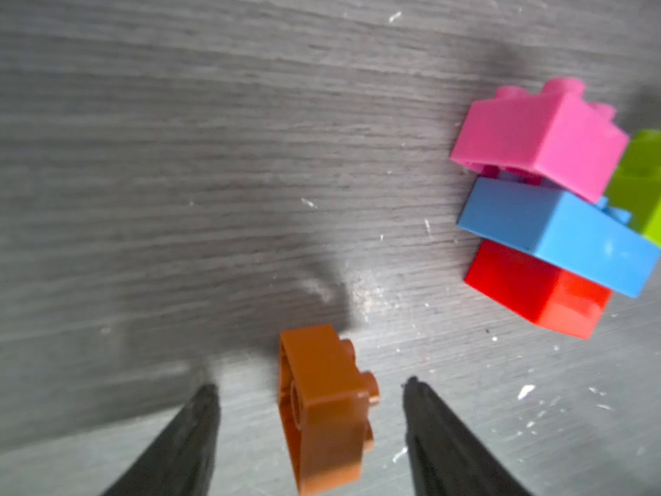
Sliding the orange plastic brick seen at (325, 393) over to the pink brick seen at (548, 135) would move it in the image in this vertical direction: up.
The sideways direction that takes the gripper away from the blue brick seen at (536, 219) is left.
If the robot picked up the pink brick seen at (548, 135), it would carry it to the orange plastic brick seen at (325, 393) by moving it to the left in the frame.
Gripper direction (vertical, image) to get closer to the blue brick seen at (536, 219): up.
